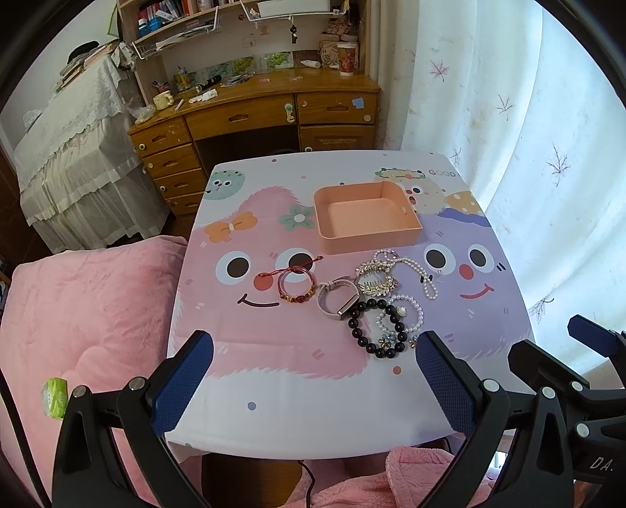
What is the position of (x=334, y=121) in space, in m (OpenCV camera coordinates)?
(0.098, -0.613, 0.894)

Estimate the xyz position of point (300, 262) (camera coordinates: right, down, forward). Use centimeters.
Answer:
(-2.0, -0.4, 41.5)

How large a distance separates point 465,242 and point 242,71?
1458 millimetres

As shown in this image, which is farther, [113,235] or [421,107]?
[113,235]

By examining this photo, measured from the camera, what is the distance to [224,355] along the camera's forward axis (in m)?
0.335

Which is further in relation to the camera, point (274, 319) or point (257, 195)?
point (257, 195)

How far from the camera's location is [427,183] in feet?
1.681

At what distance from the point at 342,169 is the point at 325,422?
0.524 meters

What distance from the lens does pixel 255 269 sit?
0.412m

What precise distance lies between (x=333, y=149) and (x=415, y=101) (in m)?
0.537

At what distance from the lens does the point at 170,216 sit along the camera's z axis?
1380mm

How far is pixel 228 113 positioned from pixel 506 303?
3.700 ft

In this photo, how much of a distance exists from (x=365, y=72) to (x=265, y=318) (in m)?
1.190

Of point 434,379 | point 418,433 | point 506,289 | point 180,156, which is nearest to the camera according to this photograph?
point 434,379

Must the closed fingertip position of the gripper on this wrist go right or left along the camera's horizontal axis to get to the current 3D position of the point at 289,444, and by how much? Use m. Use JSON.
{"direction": "left", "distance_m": 0.030}

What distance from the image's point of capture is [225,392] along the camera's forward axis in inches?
12.00

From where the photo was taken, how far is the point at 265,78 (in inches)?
35.18

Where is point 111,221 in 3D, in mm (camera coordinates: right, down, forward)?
(-1289, -283, 1130)

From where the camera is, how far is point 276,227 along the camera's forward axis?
46.0 cm

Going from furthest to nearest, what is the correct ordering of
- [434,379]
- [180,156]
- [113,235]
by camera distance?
1. [113,235]
2. [180,156]
3. [434,379]

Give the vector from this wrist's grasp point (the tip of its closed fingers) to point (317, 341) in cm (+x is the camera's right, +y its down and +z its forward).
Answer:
(0.8, 7.8, 21.1)

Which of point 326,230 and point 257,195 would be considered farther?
point 257,195

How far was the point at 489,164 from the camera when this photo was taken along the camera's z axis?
39.6 centimetres

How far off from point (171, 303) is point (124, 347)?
197mm

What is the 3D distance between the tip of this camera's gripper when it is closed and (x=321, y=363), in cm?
22.1

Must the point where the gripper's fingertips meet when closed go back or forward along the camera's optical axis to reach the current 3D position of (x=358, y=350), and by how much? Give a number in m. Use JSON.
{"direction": "forward", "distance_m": 0.200}

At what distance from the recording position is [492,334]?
0.316 metres
